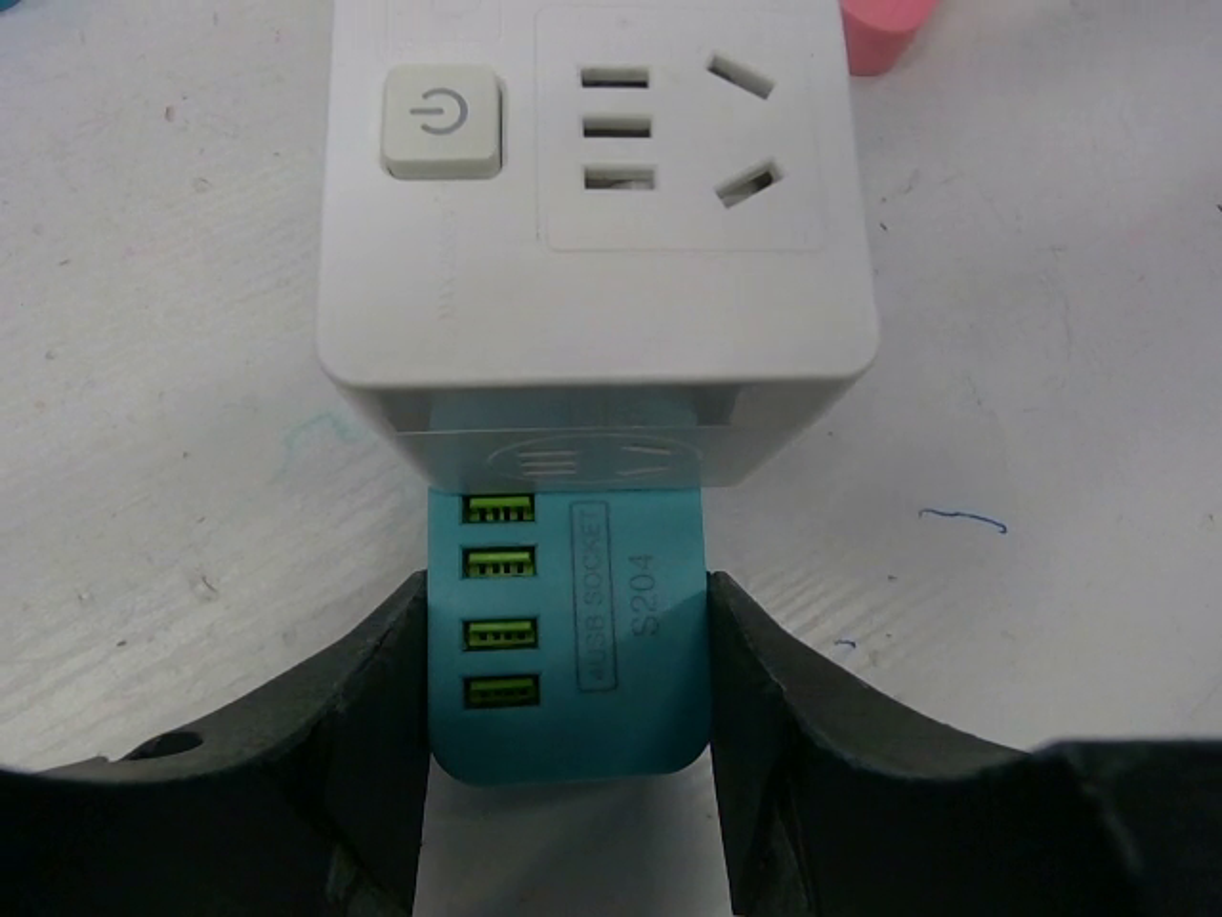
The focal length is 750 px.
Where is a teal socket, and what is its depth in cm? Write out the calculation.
Location: (564, 633)
Endpoints: (428, 637), (706, 635)
Size in the image = sqrt((706 - 428)**2 + (637 - 635)**2) = 278 px
Actual size ~ 4.7 cm
Depth = focal length * actual size / size in the image = 750 * 4.7 / 278 = 12.7 cm
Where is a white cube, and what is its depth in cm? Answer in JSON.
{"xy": [594, 191], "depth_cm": 7.9}
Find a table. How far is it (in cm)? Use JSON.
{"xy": [1032, 383], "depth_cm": 19.4}
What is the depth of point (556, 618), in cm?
12.6
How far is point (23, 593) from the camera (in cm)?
13.9
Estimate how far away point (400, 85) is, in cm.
7.9
